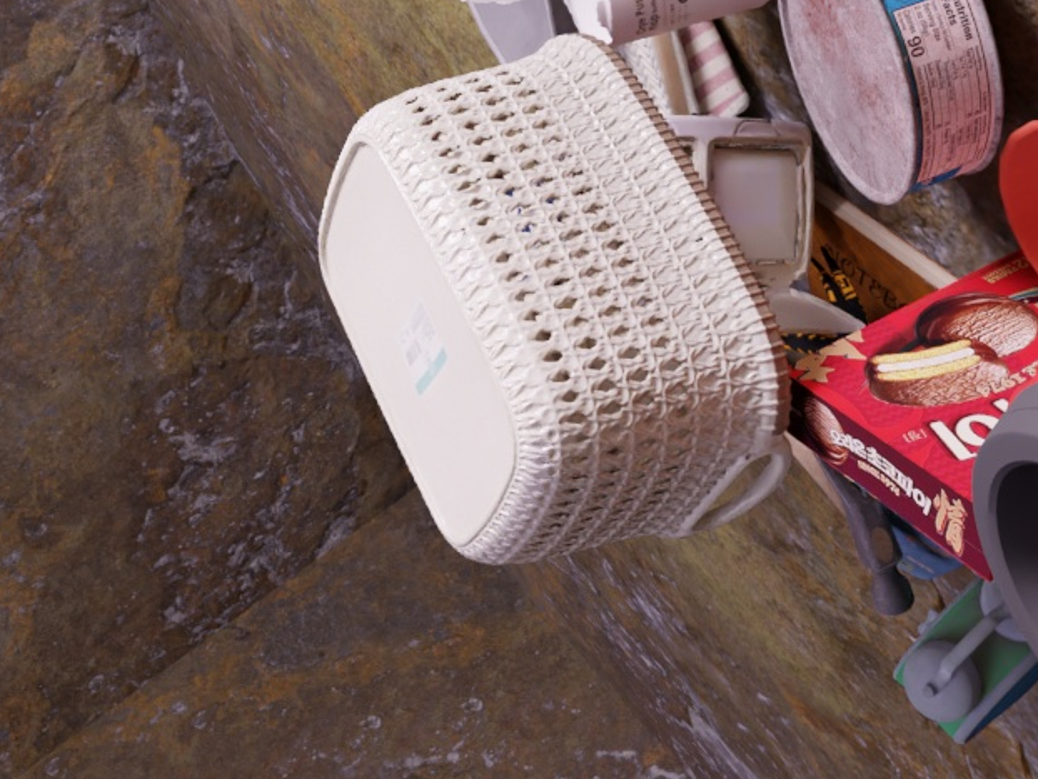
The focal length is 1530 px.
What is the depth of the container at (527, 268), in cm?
72.8
